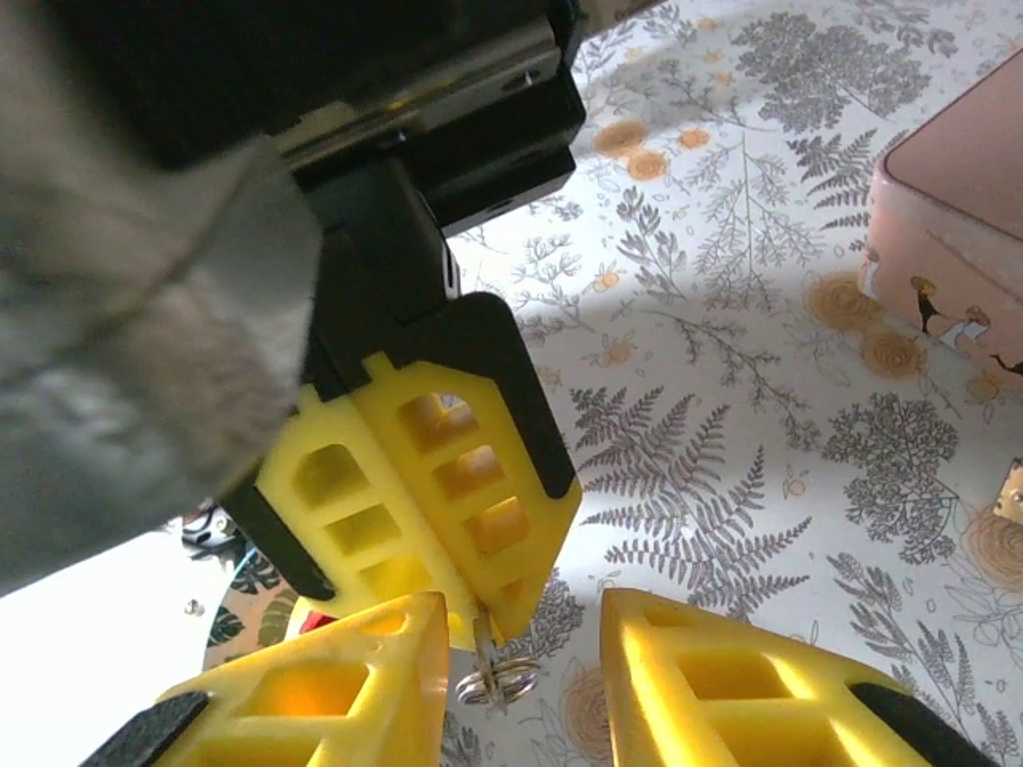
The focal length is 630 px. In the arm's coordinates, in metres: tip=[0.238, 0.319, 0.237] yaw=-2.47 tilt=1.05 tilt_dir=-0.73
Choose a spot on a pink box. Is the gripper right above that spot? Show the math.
Pink box: at (943, 267)
Where the gripper would land: (665, 732)
Error right in the picture ≈ 0.158 m
Error up in the picture ≈ 0.176 m
Picture right, in the arm's axes = (cos(yaw), sin(yaw)) = (cos(-2.47), sin(-2.47)) = (-0.783, -0.622)
Picture up, in the arm's axes = (-sin(yaw), cos(yaw)) = (0.622, -0.783)
Move = error right × picture right + error up × picture up = 0.158 × (-0.783, -0.622) + 0.176 × (0.622, -0.783) = (-0.014, -0.236) m
Target = tip + move = (0.238, 0.319) + (-0.014, -0.236) = (0.224, 0.083) m
Distance to move = √((-0.014)² + (-0.236)²) = 0.236 m
Lined up (within 0.02 m)? 0.236 ≥ 0.02, so no
